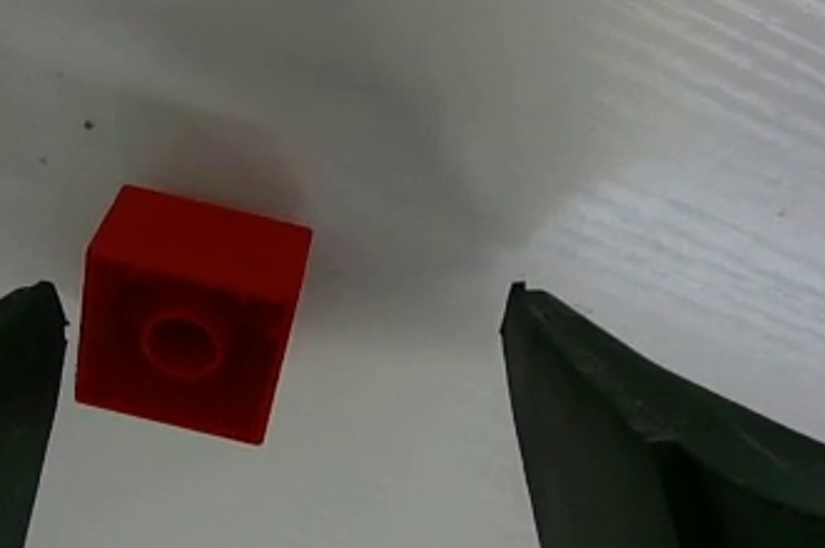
Is the red lego brick located at column 195, row 282 right of the gripper or left of it? -> left
